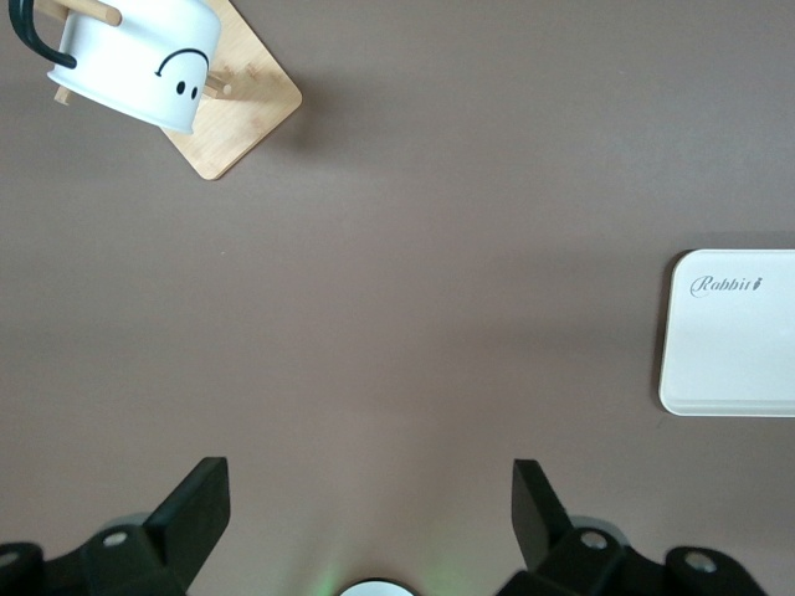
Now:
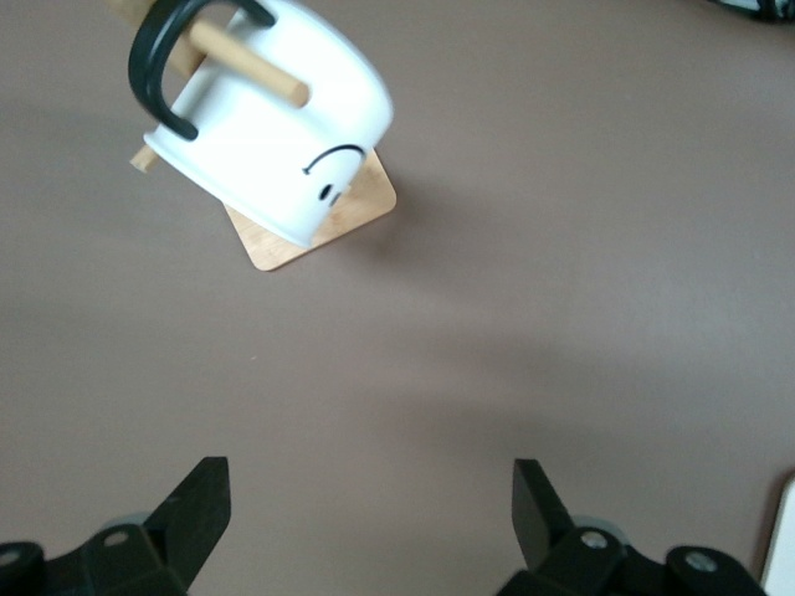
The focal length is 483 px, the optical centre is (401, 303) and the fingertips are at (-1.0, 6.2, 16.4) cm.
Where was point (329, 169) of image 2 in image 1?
[177, 70]
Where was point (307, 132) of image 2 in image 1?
[144, 45]
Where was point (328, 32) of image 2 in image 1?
out of view
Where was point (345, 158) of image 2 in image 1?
[187, 59]
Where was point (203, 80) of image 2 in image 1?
[70, 23]
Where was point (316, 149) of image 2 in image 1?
[159, 56]
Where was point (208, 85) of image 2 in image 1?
[73, 26]
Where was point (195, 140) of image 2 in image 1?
[76, 67]
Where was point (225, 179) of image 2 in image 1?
[110, 92]
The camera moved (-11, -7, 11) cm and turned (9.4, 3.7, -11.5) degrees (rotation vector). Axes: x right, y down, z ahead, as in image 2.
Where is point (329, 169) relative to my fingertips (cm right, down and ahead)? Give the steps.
Match in image 1: (177, 70)
Lens distortion: small
Without the rotation = (177, 70) rotated by (-9.4, -3.7, 11.5) degrees = (197, 116)
Parallax in x = 197 - 329 = -132 px
Pixels from centre = 197 - 401 = -204 px
Depth = (focal length * move right - pixels from centre * move ahead) / parallax = (483 * (-11) - (-204) * 11) / (-132) = (-5313 - (-2244)) / (-132) = -3069 / (-132) = 23.2 cm
Right of the camera = (x - centre x) * depth / focal length = (329 - 401) * 23.2 / 483 = -3.5 cm
Down from the camera = (y - centre y) * depth / focal length = (169 - 303) * 23.2 / 483 = -6.4 cm
Offset = (right, down, depth) - fingertips = (-3.5, -6.4, 23.2) - (-1.0, 6.2, 16.4) = (-2.5, -12.6, 6.8) cm
Would closing now pinch that exact spot? no
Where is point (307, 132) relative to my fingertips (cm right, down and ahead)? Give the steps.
Match in image 1: (144, 45)
Lens distortion: small
Without the rotation = (144, 45) rotated by (-9.4, -3.7, 11.5) degrees = (172, 87)
Parallax in x = 172 - 307 = -135 px
Pixels from centre = 172 - 401 = -229 px
Depth = (focal length * move right - pixels from centre * move ahead) / parallax = (483 * (-11) - (-229) * 11) / (-135) = (-5313 - (-2519)) / (-135) = -2794 / (-135) = 20.7 cm
Right of the camera = (x - centre x) * depth / focal length = (307 - 401) * 20.7 / 483 = -4.0 cm
Down from the camera = (y - centre y) * depth / focal length = (132 - 303) * 20.7 / 483 = -7.3 cm
Offset = (right, down, depth) - fingertips = (-4.0, -7.3, 20.7) - (-1.0, 6.2, 16.4) = (-3.0, -13.5, 4.3) cm
Would closing now pinch that exact spot? no
